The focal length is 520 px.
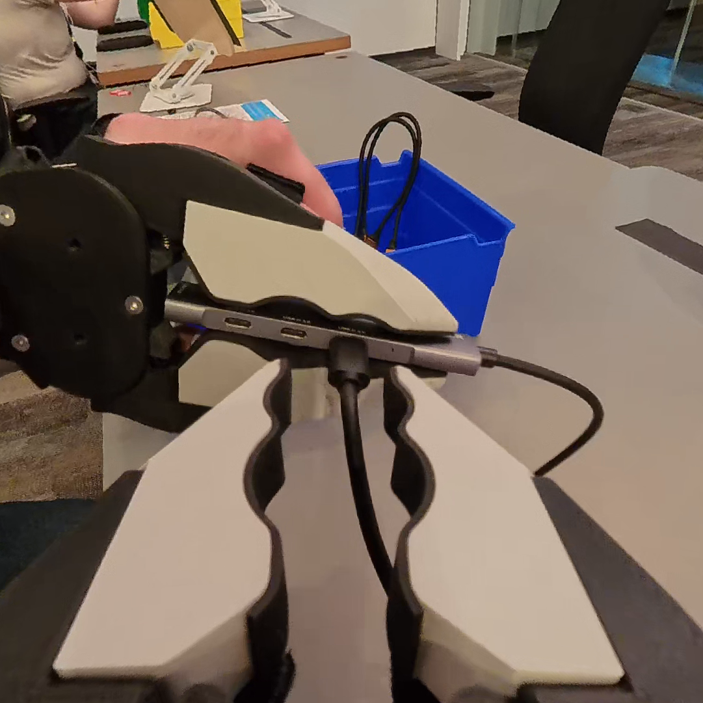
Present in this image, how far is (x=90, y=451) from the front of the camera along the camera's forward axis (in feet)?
4.407

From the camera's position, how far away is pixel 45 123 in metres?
1.979

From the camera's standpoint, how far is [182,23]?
1.422 m

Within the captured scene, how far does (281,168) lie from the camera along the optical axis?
20.0 cm

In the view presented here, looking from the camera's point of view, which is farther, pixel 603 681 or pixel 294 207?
pixel 294 207

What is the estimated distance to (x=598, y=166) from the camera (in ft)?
2.647

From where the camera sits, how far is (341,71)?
149.3 cm

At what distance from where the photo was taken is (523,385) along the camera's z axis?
421 millimetres

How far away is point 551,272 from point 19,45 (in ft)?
6.539

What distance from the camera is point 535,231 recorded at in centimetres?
64.6

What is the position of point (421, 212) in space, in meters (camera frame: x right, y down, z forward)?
(0.069, -0.135, 0.554)

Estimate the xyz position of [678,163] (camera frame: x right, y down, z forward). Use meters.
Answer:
(1.578, -0.884, 2.730)

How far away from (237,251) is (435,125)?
0.971 m

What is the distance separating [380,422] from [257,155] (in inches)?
9.56

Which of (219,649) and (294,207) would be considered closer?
(219,649)

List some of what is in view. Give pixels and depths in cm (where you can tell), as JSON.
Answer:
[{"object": "slim grey hub", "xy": [322, 334], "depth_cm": 17.1}, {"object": "black usb-c cable", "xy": [361, 473]}, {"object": "blue bin", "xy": [430, 229]}]

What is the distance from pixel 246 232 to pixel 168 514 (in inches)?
4.00
